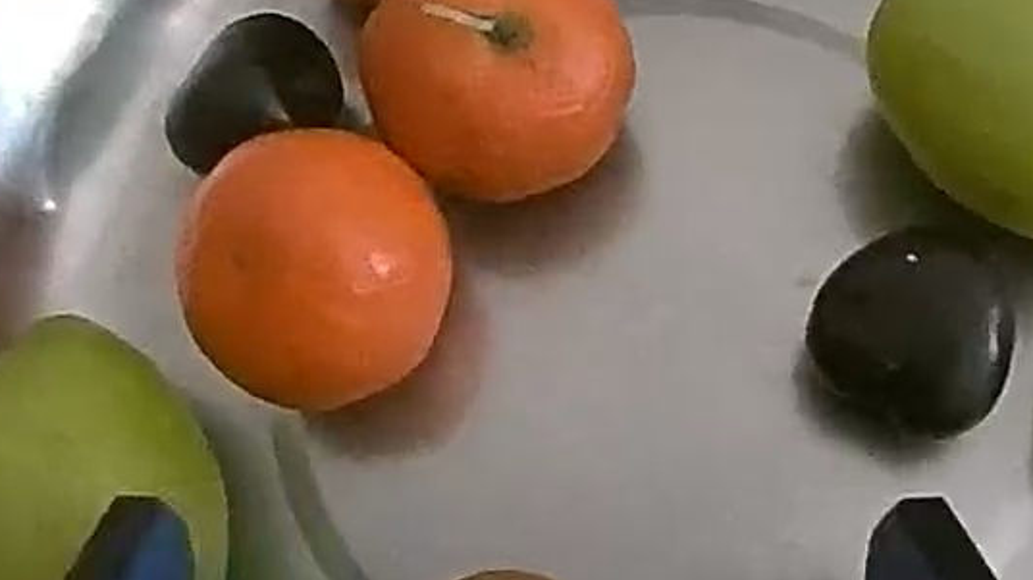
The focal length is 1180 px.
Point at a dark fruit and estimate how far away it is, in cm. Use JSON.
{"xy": [916, 326], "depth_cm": 14.1}
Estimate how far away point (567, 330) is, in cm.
16.7
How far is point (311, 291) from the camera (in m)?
0.141
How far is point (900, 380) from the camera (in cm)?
14.2
